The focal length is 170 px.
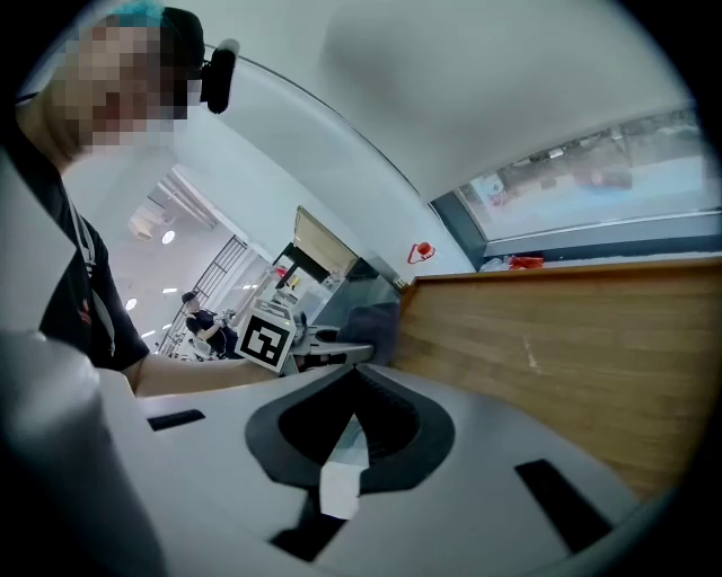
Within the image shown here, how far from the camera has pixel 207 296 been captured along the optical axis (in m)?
5.277

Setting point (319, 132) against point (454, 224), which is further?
point (454, 224)

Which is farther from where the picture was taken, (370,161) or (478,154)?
(370,161)

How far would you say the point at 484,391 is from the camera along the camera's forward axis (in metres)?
0.153

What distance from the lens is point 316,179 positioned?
354 millimetres

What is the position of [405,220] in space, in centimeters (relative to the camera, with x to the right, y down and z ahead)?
(13.2, -17.5, 44.7)

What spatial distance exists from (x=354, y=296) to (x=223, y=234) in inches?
300.69

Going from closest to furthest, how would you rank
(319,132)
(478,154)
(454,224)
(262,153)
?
(478,154) < (262,153) < (319,132) < (454,224)

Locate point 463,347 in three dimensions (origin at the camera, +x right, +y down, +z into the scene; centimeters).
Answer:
(15.2, 9.4, 21.5)

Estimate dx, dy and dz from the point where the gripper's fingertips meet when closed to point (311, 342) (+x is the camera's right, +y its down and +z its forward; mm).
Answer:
(-61, 33, 130)

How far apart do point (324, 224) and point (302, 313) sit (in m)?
0.267

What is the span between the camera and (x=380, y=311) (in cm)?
27.6

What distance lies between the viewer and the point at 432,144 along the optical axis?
291 millimetres

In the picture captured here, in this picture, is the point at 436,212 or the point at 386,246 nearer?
the point at 386,246

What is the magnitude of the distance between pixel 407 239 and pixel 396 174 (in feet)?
0.629

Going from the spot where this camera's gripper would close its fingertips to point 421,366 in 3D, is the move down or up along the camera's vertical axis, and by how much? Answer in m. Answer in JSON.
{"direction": "down", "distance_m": 0.082}

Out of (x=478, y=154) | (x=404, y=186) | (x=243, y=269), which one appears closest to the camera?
(x=478, y=154)

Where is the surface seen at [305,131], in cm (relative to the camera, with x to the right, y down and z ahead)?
(-13.5, -38.8, 33.7)

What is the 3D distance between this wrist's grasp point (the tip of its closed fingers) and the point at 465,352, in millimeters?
194

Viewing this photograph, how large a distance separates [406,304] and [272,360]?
288 millimetres

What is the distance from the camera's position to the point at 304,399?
63 mm

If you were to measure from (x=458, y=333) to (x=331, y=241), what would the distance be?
396 millimetres

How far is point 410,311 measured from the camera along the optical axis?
0.355m

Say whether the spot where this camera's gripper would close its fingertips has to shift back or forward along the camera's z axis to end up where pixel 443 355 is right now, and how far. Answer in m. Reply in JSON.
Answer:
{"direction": "forward", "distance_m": 0.124}

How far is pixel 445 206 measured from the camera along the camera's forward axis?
48.1cm

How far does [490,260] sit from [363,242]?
48.6 centimetres

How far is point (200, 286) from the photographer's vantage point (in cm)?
516.4
